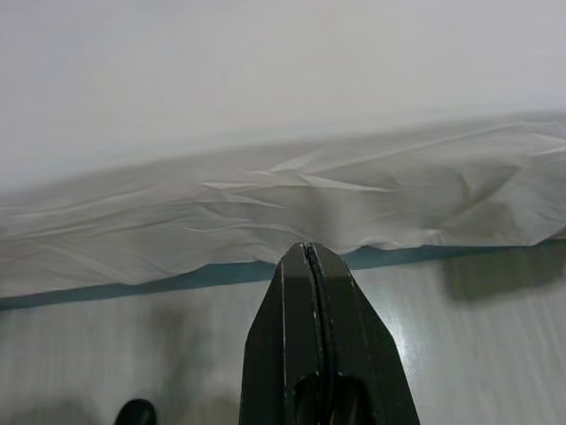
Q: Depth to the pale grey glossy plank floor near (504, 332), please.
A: I'd estimate 70.2 cm.
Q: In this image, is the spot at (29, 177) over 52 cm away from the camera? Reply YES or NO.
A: NO
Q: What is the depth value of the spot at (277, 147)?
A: Roughly 29.8 cm.
